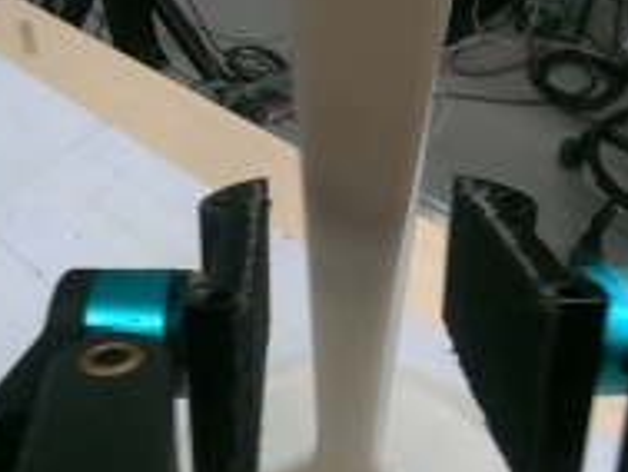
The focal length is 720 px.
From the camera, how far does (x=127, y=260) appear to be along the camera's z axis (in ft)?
1.611

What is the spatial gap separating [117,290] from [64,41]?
68.4 centimetres

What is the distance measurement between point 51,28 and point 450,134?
1.015 m

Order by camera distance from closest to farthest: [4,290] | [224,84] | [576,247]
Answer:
1. [4,290]
2. [576,247]
3. [224,84]

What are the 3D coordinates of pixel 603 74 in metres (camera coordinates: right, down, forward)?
(0.652, -0.366, 1.648)

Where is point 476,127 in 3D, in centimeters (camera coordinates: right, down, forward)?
(35.1, -23.6, 157.7)

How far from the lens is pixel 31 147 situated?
573 mm

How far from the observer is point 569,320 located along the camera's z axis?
0.240 ft

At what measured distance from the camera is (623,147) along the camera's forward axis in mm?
1353

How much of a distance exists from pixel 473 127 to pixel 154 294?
1556 mm

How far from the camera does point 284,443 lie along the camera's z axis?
387 mm

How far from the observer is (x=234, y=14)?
1.881 metres

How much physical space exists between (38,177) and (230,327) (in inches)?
20.36

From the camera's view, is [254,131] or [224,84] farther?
[224,84]

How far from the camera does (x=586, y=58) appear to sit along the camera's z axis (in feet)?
5.496

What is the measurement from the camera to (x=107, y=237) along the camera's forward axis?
50.5 centimetres

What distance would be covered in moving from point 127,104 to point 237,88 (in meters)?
1.003

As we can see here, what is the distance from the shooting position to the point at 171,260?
19.28 inches

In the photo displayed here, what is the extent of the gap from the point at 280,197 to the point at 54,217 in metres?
0.166

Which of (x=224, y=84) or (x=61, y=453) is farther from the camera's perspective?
(x=224, y=84)

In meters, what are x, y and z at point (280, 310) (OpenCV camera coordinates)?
(-0.022, 0.047, 0.459)

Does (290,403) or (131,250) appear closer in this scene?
(290,403)

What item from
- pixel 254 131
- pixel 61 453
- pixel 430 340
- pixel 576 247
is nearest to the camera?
pixel 61 453
